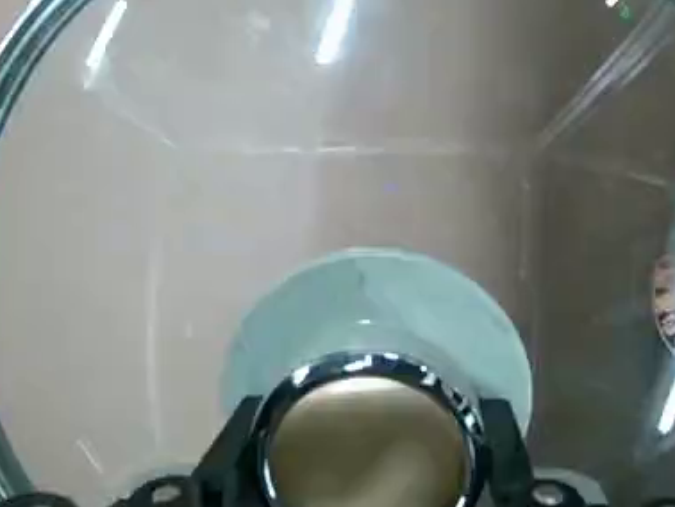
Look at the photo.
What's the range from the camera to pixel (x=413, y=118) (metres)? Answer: It's roughly 0.409 m from the lens.
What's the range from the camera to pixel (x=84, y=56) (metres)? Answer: It's roughly 0.266 m from the lens.
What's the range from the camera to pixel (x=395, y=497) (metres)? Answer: It's roughly 0.134 m from the lens.
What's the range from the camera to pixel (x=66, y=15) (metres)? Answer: It's roughly 0.180 m from the lens.
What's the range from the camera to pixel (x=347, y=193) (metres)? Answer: It's roughly 0.436 m from the lens.
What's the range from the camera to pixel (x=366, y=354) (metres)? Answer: It's roughly 0.133 m from the lens.
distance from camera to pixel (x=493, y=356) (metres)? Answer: Estimated at 0.153 m.
